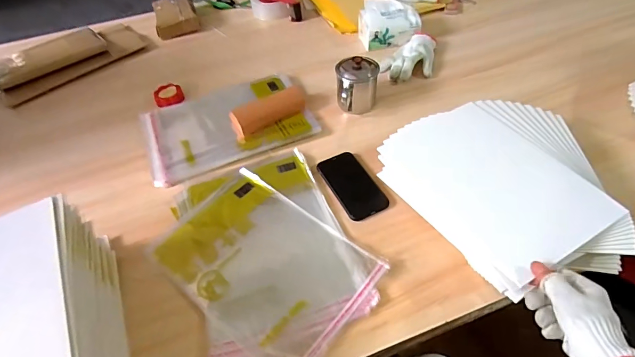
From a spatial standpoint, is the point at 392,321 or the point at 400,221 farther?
the point at 400,221

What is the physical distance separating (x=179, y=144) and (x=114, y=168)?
0.135 m

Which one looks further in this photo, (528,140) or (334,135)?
(334,135)

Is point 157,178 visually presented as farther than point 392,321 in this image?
Yes

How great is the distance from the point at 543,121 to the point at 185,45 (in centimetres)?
88.9

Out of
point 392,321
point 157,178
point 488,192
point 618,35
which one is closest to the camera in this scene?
point 392,321

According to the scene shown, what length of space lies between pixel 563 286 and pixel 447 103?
510 millimetres

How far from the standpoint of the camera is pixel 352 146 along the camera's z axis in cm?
77.4

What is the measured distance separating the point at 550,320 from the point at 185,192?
0.587 m

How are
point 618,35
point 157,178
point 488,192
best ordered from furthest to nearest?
point 618,35, point 157,178, point 488,192

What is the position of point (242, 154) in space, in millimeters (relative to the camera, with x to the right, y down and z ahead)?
(-150, -49, 755)

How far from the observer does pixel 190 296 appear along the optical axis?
561 mm

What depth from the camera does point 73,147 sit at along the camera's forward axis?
2.641 feet

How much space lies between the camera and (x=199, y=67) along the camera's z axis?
3.184ft

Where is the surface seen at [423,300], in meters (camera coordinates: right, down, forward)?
(0.153, 0.177, 0.544)

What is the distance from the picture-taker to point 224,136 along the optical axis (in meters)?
0.801

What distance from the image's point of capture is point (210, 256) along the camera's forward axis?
60.1cm

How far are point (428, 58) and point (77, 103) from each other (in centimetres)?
84.0

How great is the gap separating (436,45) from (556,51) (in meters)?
0.286

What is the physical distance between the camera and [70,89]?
94.8 cm

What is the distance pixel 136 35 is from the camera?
3.468 feet

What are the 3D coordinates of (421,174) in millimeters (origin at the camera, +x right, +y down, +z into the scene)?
(178, -7, 646)

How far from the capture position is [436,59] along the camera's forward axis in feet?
2.985
